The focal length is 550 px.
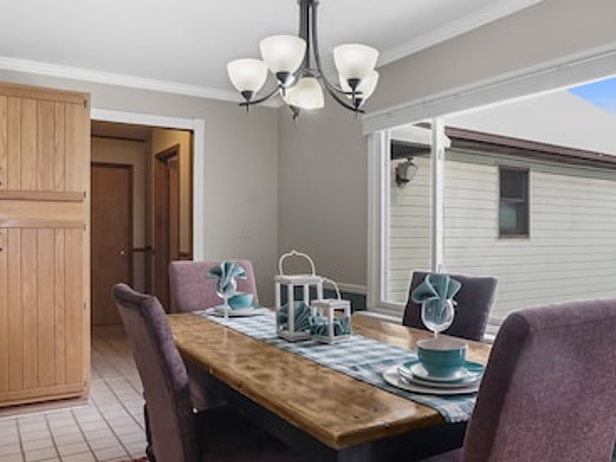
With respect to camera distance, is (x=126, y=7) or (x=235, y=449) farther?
(x=126, y=7)

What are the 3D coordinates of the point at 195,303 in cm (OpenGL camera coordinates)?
(-66, -43, -324)

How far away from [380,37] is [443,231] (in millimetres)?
1351

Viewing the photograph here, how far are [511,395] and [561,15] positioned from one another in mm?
2348

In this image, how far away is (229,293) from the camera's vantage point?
9.13ft

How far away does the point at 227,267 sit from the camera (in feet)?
9.05

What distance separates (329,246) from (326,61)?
57.4 inches

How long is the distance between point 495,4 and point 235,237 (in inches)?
117

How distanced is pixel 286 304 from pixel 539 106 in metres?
2.29

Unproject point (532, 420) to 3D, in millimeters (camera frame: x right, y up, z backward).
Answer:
(487, -411, -1170)

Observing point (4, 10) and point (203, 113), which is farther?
point (203, 113)

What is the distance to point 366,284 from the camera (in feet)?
13.3

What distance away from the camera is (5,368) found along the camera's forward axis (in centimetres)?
366

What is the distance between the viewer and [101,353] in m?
5.50

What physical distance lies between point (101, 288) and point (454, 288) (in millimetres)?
5963

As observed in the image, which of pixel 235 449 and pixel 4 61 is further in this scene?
pixel 4 61

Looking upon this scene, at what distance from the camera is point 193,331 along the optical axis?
2452 millimetres

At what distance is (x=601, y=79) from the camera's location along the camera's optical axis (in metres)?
2.62

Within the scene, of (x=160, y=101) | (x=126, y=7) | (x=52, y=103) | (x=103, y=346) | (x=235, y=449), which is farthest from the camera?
(x=103, y=346)

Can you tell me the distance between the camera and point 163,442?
1933 millimetres

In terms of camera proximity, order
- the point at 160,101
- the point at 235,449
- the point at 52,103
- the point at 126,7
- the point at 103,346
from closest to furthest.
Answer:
the point at 235,449, the point at 126,7, the point at 52,103, the point at 160,101, the point at 103,346

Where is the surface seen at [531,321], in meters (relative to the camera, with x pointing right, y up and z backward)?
(0.44, -0.18, -1.08)

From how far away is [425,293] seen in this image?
1.81m
